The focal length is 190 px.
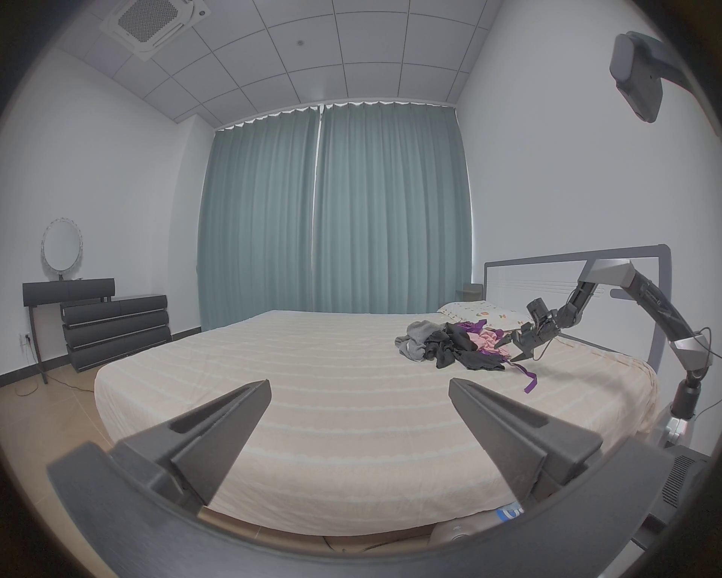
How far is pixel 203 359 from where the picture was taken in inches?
23.36

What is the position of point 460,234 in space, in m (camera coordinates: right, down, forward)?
(1.066, -0.586, 1.908)

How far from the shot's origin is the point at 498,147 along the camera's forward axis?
3.914 ft

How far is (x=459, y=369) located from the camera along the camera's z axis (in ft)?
1.99

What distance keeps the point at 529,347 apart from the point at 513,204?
1.24m

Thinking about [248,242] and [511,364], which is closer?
[511,364]

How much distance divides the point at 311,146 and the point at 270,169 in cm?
54.3

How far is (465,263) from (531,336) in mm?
1646

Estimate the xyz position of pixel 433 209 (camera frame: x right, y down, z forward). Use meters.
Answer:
(0.763, -0.841, 1.894)

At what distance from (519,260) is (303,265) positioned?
75.71 inches

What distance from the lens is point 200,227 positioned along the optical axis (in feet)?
6.72

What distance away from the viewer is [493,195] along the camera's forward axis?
1.41 metres

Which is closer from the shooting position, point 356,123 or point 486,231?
point 486,231

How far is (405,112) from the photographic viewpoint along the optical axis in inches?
71.71

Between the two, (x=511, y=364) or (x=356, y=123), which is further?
(x=356, y=123)

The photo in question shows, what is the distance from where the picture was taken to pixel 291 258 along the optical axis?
200.0 centimetres

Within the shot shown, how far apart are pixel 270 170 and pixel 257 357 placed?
7.227 ft

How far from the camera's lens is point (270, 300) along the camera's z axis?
6.702ft

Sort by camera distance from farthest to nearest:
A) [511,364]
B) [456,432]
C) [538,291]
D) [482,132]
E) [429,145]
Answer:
[429,145] > [482,132] > [538,291] > [511,364] > [456,432]

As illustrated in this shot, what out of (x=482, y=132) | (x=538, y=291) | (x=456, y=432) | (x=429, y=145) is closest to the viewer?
(x=456, y=432)

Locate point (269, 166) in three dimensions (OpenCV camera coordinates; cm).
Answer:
(-107.8, -145.9, 195.3)

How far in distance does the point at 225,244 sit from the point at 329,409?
2.40 m

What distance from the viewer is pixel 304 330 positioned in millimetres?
1080
